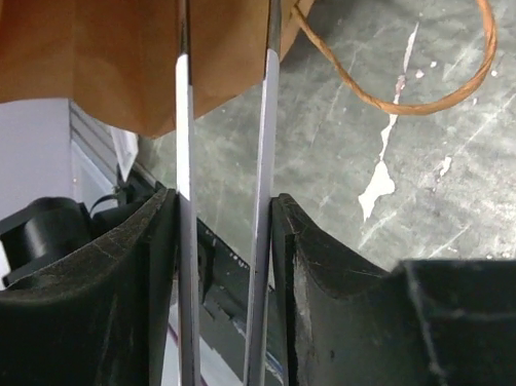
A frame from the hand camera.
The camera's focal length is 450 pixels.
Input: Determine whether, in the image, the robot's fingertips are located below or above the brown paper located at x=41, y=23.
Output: Below
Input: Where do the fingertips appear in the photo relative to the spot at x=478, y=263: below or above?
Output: Above
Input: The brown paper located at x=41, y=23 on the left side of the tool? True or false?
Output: True
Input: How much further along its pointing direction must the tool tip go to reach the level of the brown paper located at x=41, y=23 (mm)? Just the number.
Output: 143
